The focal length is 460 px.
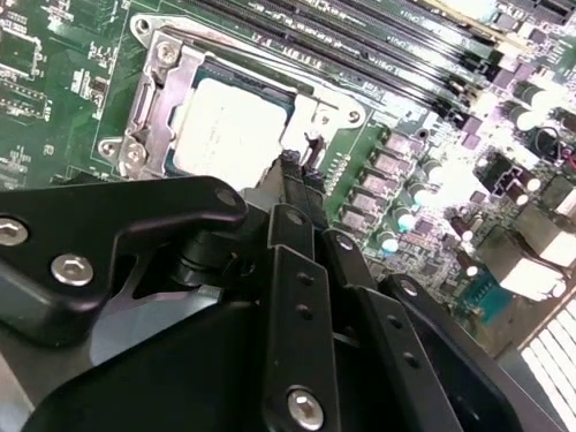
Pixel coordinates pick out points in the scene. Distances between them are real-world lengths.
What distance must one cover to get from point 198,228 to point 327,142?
0.359ft

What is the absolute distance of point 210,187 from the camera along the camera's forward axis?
0.363 ft

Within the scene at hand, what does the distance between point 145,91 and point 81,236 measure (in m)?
0.12

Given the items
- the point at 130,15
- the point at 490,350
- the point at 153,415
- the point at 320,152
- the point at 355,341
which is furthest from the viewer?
the point at 490,350

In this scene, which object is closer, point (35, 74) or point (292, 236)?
point (292, 236)

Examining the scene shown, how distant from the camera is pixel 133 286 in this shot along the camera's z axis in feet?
0.31

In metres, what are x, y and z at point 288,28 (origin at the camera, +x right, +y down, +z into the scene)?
(0.000, -0.073, 0.177)

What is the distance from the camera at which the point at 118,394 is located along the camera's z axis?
0.06 m

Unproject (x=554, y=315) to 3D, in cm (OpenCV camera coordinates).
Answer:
(11.9, 4.5, 21.2)

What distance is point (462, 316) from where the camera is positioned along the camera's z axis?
10.02 inches

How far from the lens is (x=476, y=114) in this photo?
18.3cm

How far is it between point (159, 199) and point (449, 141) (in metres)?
0.15

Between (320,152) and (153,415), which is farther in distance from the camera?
(320,152)

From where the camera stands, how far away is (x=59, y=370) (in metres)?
0.07

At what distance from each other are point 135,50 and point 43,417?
6.31 inches

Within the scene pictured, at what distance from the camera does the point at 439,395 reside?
7.9 centimetres

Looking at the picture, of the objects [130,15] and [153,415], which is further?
[130,15]

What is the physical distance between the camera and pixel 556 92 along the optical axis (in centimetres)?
19.8

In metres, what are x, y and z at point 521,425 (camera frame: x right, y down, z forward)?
(0.043, 0.038, 0.086)

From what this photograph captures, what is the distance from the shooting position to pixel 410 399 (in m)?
0.07

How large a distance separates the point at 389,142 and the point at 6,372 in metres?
0.17

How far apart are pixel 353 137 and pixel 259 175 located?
0.145 feet

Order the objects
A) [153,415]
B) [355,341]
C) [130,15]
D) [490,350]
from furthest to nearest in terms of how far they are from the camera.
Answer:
[490,350] > [130,15] > [355,341] > [153,415]
